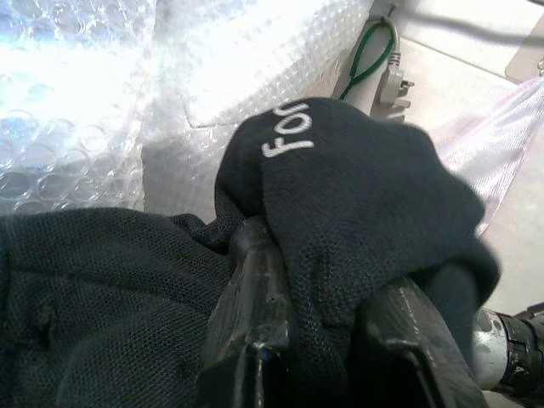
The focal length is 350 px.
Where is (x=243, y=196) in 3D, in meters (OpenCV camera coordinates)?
(-0.010, -0.002, 0.103)

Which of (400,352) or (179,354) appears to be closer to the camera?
(400,352)

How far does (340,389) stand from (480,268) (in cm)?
4.8

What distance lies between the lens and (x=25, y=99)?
0.330 feet

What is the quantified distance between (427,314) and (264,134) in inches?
2.56

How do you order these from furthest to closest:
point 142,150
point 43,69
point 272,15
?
point 272,15 > point 142,150 > point 43,69

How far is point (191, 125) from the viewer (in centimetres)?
18.3

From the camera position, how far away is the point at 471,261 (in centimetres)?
8.2

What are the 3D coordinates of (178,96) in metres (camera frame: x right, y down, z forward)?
(-0.047, -0.053, 0.168)

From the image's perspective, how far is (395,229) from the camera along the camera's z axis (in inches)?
2.76

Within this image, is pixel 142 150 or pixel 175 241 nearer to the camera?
pixel 175 241

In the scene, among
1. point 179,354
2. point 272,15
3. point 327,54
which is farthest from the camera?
point 327,54

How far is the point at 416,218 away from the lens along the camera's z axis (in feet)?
0.241

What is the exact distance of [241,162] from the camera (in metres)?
0.102

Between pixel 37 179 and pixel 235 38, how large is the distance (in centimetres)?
12.7

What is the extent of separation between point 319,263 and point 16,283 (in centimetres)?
7.5

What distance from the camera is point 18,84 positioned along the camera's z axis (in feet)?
0.324

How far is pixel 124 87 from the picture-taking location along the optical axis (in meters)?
0.130

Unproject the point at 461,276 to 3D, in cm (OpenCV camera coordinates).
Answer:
(4.5, 1.8, 8.2)

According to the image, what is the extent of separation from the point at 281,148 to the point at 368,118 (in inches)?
1.11

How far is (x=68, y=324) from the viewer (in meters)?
0.083

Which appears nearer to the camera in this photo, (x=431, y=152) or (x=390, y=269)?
(x=390, y=269)

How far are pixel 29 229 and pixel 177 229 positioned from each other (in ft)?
0.128
